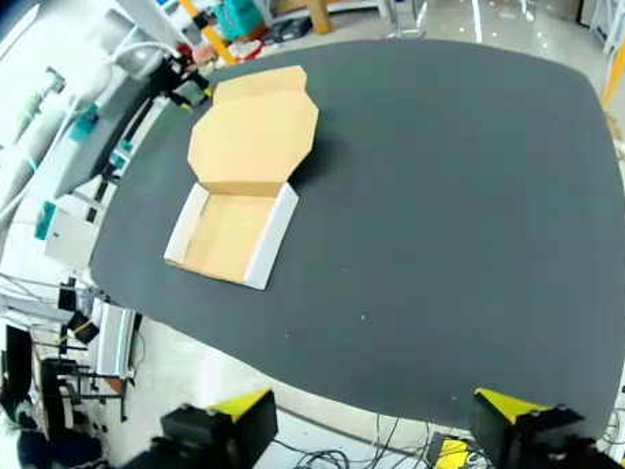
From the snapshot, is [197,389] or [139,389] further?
[139,389]

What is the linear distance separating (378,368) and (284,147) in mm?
307

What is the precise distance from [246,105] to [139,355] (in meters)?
1.761

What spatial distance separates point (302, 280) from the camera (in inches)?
14.34

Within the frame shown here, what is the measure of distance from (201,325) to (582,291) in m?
0.531

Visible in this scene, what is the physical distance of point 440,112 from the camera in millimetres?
393

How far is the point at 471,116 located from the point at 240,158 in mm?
357

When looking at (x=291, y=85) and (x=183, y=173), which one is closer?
(x=291, y=85)

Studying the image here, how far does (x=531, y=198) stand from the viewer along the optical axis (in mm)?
287

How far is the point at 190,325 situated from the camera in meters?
0.418

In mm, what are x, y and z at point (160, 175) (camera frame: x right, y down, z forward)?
(-385, -161, 638)

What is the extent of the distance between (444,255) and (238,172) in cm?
31.7

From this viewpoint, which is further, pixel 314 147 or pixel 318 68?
pixel 318 68

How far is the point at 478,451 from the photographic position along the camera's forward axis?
655mm

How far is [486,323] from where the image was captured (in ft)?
0.840

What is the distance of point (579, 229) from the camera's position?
0.245 meters

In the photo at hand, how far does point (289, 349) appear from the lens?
335 mm

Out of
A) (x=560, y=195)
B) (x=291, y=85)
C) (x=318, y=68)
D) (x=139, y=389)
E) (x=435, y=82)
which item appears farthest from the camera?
(x=139, y=389)

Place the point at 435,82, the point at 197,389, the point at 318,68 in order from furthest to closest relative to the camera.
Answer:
1. the point at 197,389
2. the point at 318,68
3. the point at 435,82

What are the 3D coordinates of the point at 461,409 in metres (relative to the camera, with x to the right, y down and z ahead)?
(0.154, 0.184, 0.230)

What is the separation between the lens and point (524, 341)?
0.755 ft

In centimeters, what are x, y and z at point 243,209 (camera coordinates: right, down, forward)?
(-11.1, -4.3, 45.2)

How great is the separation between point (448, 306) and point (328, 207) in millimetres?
204
